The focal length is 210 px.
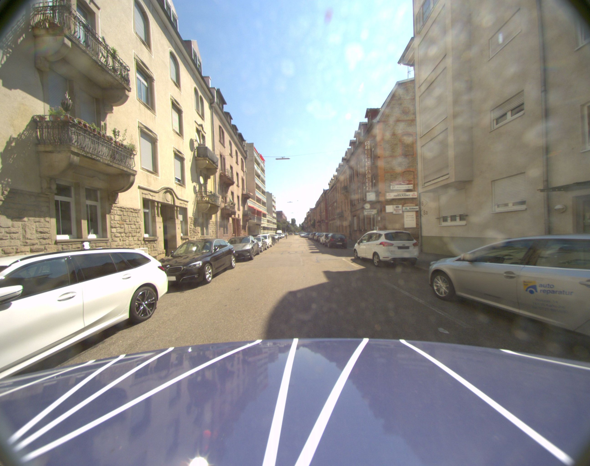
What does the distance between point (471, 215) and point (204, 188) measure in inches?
752

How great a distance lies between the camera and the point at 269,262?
11.8m

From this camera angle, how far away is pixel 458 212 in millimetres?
10082

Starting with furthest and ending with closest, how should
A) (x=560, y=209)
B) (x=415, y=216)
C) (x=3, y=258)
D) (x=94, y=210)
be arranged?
(x=415, y=216) → (x=94, y=210) → (x=560, y=209) → (x=3, y=258)

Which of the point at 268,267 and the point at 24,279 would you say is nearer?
the point at 24,279

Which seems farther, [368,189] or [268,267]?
[368,189]

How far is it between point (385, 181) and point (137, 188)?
19.0m

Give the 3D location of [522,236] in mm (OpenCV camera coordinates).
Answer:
(7742, 31, 7102)

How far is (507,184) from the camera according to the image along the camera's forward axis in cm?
763

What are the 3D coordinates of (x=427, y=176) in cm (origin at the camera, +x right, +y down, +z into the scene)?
(707, -315, 1112)

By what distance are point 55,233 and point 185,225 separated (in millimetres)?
8315

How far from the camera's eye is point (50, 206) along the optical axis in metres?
6.50

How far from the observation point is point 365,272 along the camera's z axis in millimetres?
8293

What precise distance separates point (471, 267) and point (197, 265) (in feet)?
22.5

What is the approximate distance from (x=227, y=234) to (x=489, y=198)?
75.5ft

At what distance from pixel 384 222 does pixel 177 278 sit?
1817cm

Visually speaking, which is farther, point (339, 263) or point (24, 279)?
point (339, 263)

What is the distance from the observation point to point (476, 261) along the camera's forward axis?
385 centimetres

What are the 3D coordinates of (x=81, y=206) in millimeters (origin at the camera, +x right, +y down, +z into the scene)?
(-7742, -1032, 7470)

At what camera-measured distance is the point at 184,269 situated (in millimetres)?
6232

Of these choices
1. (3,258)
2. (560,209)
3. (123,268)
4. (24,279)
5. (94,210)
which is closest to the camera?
(24,279)

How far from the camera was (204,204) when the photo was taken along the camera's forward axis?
16.8 m

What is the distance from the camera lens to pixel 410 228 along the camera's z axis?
19756 millimetres
